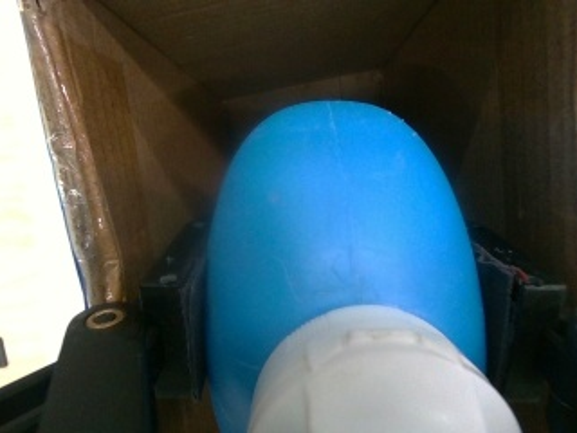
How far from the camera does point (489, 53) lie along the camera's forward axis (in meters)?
0.099

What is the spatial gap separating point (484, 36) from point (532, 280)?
0.067 m

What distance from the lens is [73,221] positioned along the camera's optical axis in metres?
0.075

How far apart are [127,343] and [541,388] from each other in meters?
0.076

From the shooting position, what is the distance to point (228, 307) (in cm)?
7.5

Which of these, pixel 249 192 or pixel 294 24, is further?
pixel 294 24

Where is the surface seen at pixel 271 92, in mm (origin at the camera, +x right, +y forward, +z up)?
(-10, 222, 70)

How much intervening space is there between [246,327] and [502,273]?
5.0 cm

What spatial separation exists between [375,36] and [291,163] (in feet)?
0.365

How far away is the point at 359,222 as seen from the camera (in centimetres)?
7.2

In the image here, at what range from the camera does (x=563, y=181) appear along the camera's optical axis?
78 millimetres

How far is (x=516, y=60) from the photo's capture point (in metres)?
0.087

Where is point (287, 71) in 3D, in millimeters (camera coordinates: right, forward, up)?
(0, 187, 69)

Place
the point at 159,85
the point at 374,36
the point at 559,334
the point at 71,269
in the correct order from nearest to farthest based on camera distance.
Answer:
1. the point at 559,334
2. the point at 159,85
3. the point at 374,36
4. the point at 71,269

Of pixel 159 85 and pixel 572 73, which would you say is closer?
pixel 572 73

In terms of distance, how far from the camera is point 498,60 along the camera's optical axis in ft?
0.314

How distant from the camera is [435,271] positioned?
0.236ft

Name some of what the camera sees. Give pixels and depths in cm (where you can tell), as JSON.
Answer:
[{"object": "blue bottle", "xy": [345, 244], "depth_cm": 7.0}, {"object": "white cap", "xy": [372, 379]}]
